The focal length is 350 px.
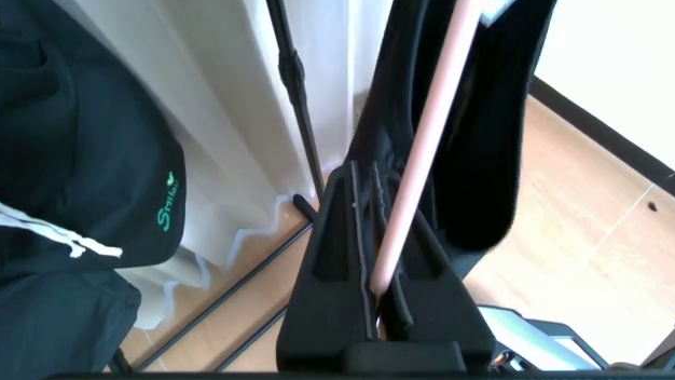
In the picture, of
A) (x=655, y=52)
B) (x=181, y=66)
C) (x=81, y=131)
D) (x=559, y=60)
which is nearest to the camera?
(x=81, y=131)

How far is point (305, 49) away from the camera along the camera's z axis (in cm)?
71.6

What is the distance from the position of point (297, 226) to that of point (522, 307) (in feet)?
2.613

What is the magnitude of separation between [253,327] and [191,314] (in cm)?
22.2

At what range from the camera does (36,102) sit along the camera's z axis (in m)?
0.335

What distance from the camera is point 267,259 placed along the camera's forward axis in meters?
1.206

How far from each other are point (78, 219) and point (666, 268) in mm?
1572

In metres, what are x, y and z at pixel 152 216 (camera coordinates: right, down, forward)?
(-0.278, 0.040, 0.519)

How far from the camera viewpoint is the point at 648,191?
1.255m

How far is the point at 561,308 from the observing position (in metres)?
1.101

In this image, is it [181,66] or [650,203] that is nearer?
[181,66]

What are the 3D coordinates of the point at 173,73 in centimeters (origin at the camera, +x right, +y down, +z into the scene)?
(-25.9, -18.2, 54.3)

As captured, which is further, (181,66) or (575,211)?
(575,211)

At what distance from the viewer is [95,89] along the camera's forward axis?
0.401 meters

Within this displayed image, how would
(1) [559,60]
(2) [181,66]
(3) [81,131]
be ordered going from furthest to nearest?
(1) [559,60], (2) [181,66], (3) [81,131]

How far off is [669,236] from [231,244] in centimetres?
148.8

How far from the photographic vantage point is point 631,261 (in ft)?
3.763

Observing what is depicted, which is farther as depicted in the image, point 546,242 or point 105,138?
point 546,242

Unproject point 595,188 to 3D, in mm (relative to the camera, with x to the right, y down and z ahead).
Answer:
(954, -6, 1277)

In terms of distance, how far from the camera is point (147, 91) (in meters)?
0.513

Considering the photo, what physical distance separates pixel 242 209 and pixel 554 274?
1037mm

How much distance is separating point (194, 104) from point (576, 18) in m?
1.241

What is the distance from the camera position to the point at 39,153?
0.343 meters
